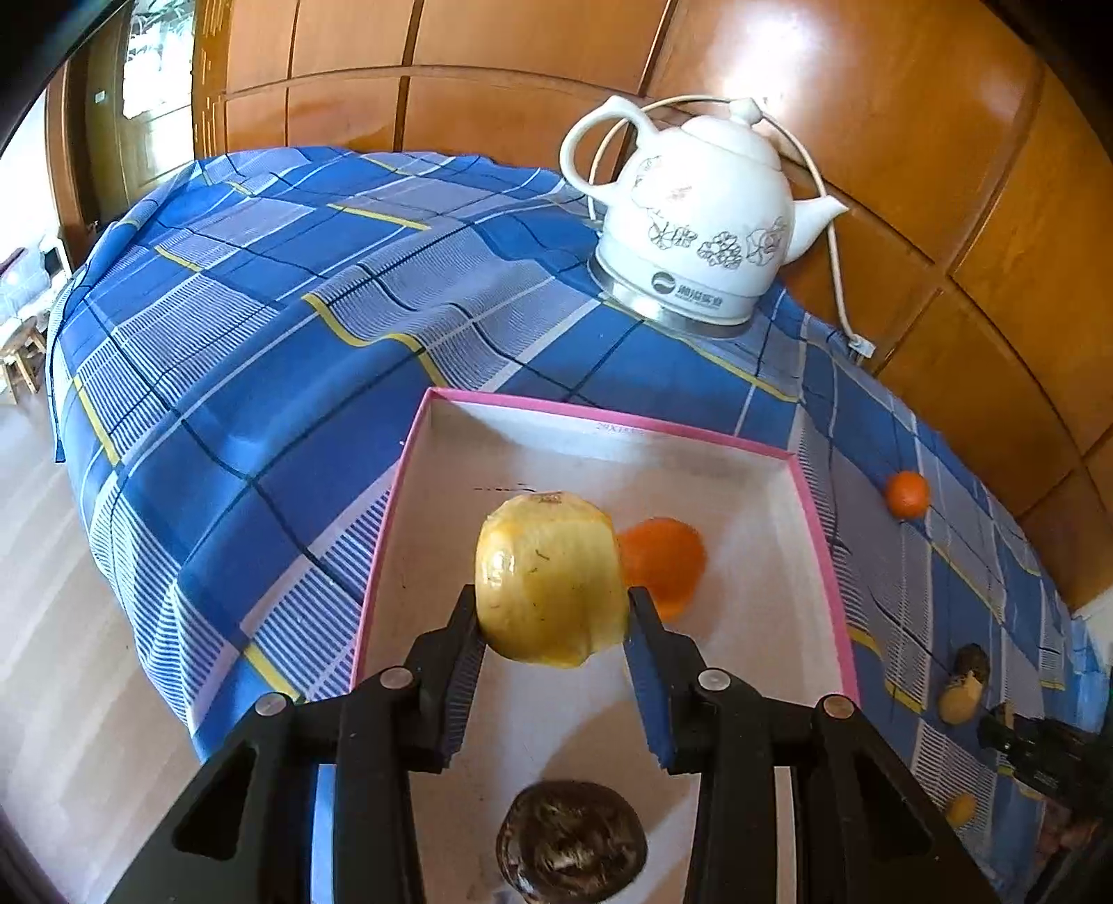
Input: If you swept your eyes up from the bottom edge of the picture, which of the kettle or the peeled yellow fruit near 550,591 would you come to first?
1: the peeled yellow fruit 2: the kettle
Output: 1
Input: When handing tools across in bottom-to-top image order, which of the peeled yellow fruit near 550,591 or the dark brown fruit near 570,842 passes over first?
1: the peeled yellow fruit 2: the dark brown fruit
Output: 2
